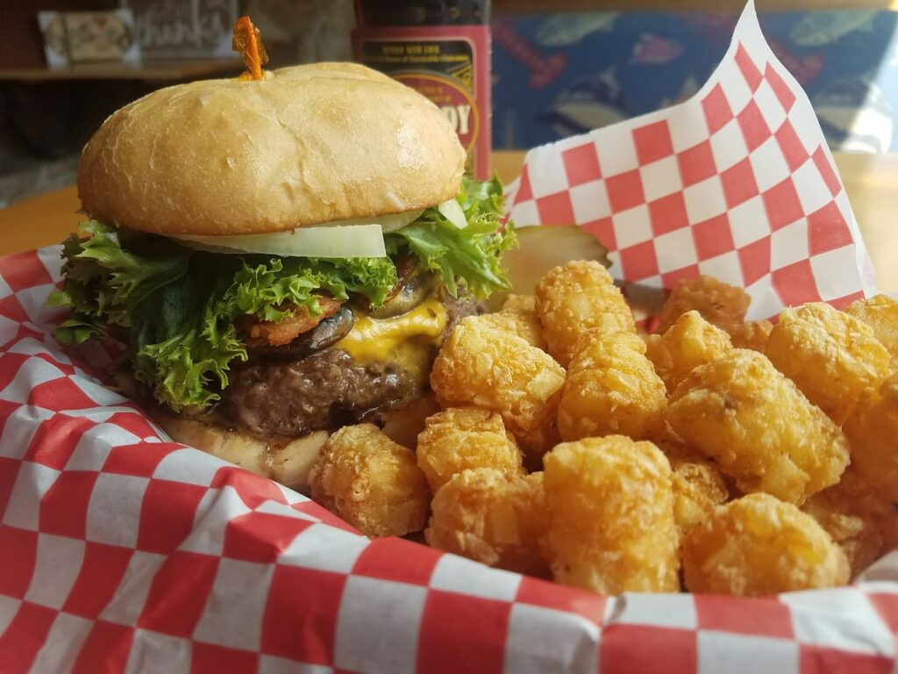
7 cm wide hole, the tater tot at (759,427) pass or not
Yes.
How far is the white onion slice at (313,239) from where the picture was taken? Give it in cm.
Roughly 32.6 cm.
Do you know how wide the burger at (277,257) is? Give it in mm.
Roughly 129 mm.
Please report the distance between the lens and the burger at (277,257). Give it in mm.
Roughly 329 mm.
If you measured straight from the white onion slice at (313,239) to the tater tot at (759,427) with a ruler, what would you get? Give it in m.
Roughly 0.129 m.
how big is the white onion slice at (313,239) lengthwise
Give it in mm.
Roughly 69 mm.
